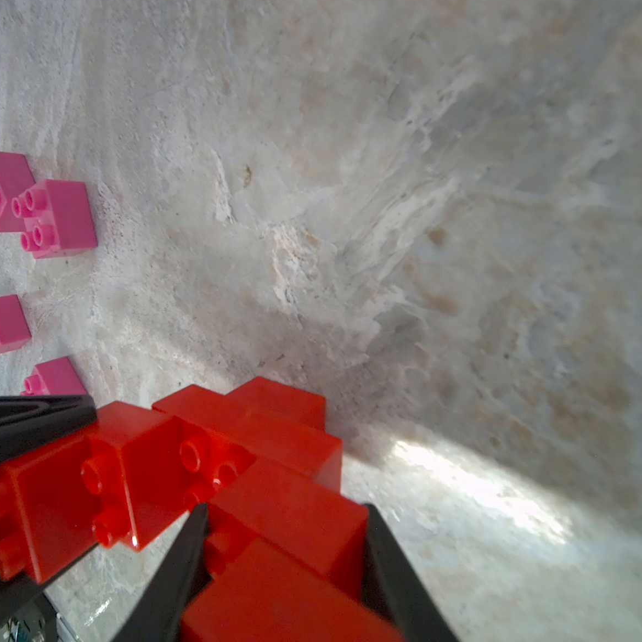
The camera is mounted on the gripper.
[request] The square pink studded plastic brick located at (51, 206): does the gripper go up or down in its camera picture to point straight at it?
[reply] up
[request] How far does the hand have to reach forward to get level with the square pink studded plastic brick located at (51, 206)?
[reply] approx. 4.5 inches
[request] How much left-right adjustment before the fingers are lined up with the pink lego brick located at (0, 322)?
[reply] left by 8.0 inches
[request] How much farther forward along the approach axis is the pink lego brick located at (0, 322) than the fingertips?
[reply] approx. 6.2 inches
[request] What lateral offset separates the square pink studded plastic brick located at (51, 206) from the gripper's fingertips?
[reply] left by 4.6 inches
